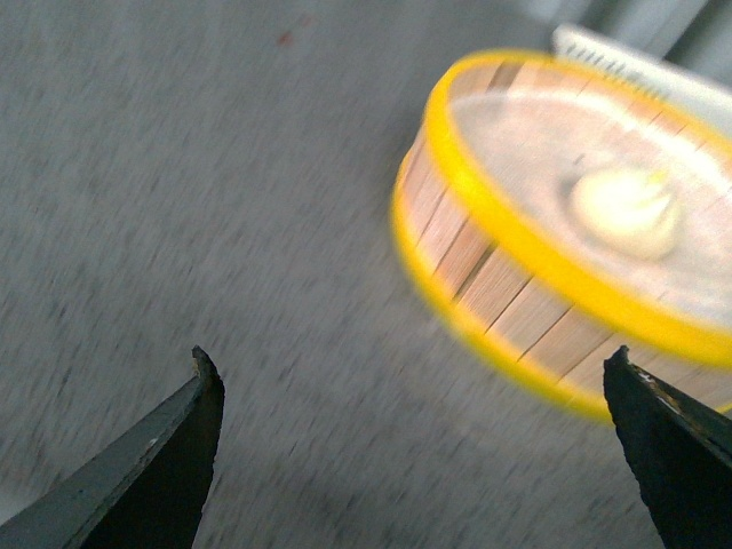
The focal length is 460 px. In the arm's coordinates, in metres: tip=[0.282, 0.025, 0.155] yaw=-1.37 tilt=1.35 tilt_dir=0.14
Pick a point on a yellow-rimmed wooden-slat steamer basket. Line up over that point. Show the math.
Yellow-rimmed wooden-slat steamer basket: pixel (519, 292)
Going straight down, the gripper lands at: (331, 499)
Error right in the picture ~ 0.058 m
Error up in the picture ~ 0.067 m
Picture right, in the arm's axes = (cos(yaw), sin(yaw)) = (cos(-1.37), sin(-1.37)) = (0.199, -0.980)
Picture up, in the arm's axes = (-sin(yaw), cos(yaw)) = (0.980, 0.199)
Move = error right * picture right + error up * picture up = 0.058 * (0.199, -0.980) + 0.067 * (0.980, 0.199) = (0.077, -0.044) m
Goal = tip + move = (0.282, 0.025) + (0.077, -0.044) = (0.359, -0.019) m
Distance to move = sqrt(0.077**2 + (-0.044)**2) = 0.089 m
Lined up already (within 0.02 m)? 0.089 >= 0.02, so no
